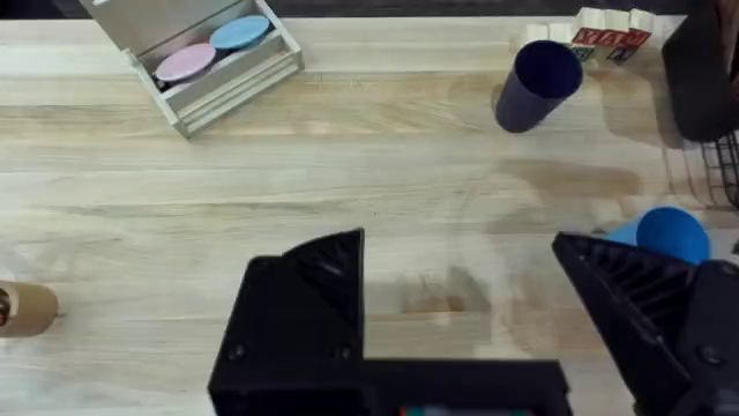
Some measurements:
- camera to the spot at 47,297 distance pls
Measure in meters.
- 0.48 meters
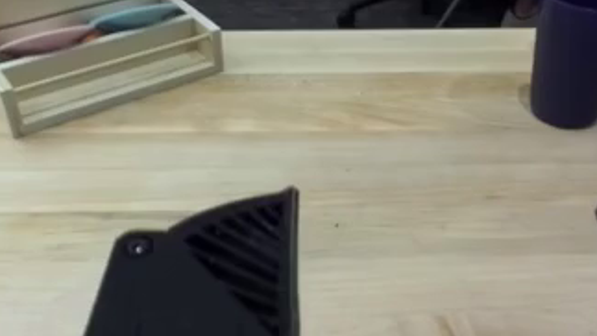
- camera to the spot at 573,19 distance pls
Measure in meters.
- 0.46 meters
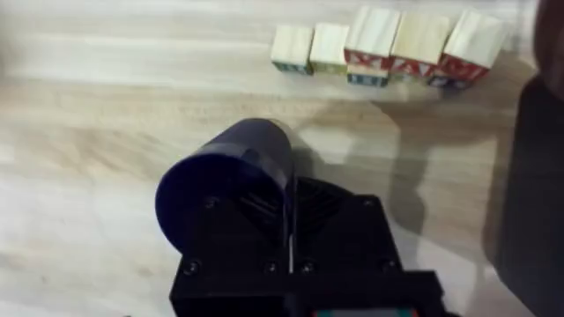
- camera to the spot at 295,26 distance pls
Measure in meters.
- 0.25 meters
